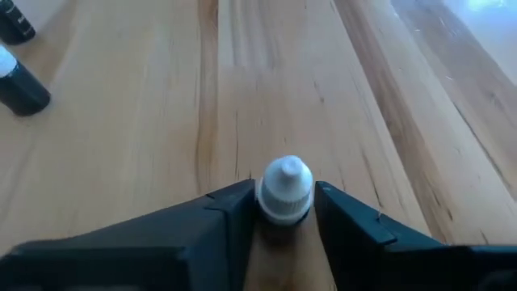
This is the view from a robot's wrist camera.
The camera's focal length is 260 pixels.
[request] Seen in this image, does the bottle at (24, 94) lie left or right of the gripper?
[reply] Left
[request] would the bottle travel farther from the camera or closer to it on its way to the white cap at (284, 190)?
[reply] Closer
[request] To get to the bottle in this view, which way must the white cap at (284, 190) slide, left or right?
[reply] Left
[request] In the image, is the bottle up or down from the white cap at (284, 190)?
[reply] Up
